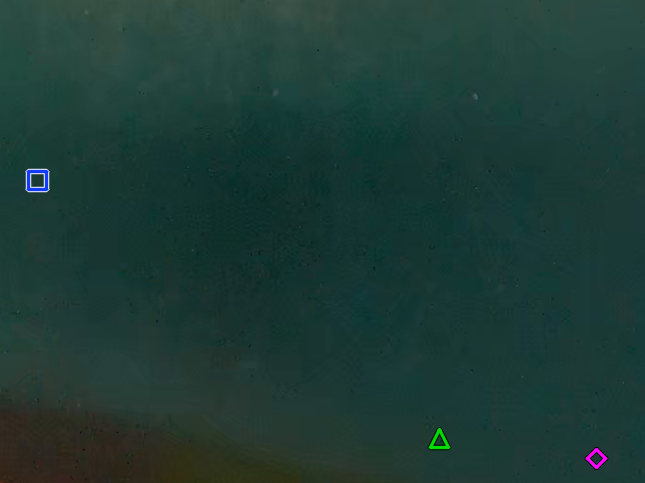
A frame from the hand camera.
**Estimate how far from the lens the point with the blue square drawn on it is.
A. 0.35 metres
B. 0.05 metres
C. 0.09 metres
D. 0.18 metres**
D.

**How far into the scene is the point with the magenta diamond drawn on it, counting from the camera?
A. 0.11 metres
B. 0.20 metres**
B.

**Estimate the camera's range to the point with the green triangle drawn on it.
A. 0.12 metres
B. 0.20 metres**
B.

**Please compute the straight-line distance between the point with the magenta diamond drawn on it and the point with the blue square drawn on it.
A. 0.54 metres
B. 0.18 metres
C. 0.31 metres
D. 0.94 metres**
B.

